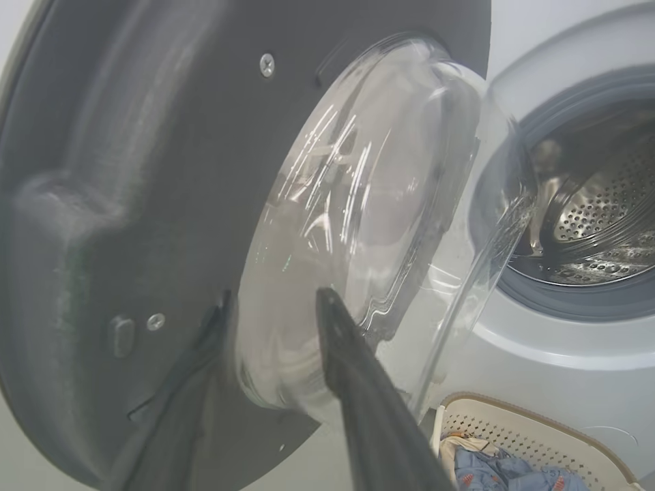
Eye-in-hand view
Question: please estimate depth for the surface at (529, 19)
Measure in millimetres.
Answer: 388mm

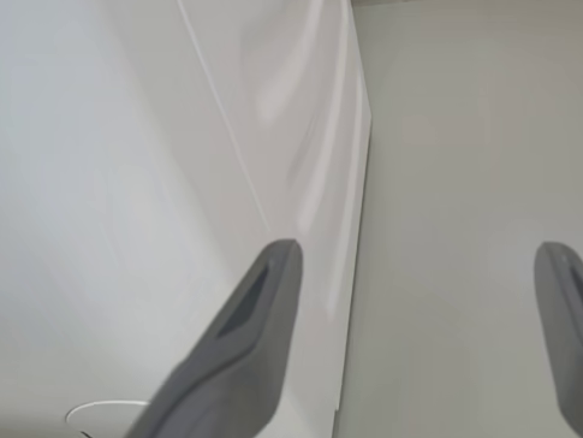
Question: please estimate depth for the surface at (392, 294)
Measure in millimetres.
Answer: 562mm

